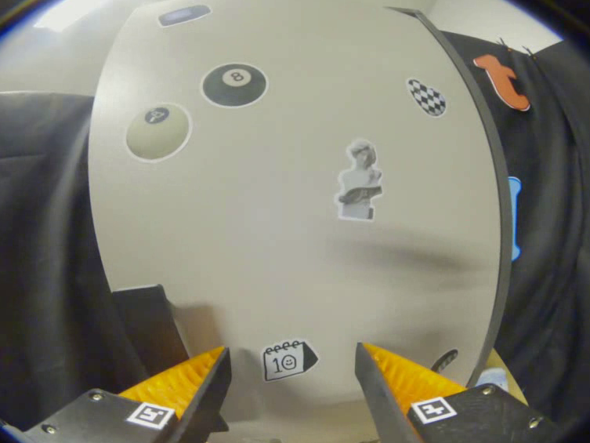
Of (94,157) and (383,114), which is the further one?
(383,114)

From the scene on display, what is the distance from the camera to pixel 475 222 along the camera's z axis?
15.5cm

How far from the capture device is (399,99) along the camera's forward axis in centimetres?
14.0

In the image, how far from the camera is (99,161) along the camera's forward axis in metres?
0.10

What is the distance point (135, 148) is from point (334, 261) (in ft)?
0.39

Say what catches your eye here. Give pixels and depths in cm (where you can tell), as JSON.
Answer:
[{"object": "dark handle block", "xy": [149, 326]}, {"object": "pale cabinet door", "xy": [288, 255], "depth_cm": 12.0}, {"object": "small calendar sticker", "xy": [288, 360], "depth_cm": 11.9}]

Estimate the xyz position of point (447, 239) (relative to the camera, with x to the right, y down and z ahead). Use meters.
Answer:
(0.099, 0.011, 0.146)

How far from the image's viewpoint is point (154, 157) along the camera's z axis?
105mm

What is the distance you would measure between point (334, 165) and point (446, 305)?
13.1 cm

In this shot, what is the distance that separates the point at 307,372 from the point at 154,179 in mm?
141

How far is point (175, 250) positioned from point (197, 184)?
36 millimetres

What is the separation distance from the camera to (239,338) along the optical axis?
113 mm

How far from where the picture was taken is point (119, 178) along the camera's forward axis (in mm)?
101

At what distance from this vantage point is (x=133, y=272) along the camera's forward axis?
0.335 ft

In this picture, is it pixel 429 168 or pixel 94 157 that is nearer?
pixel 94 157

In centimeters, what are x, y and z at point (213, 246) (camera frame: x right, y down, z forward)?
(-3.7, 1.2, 11.2)

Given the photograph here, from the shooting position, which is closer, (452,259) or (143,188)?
(143,188)

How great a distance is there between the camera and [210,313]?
110mm
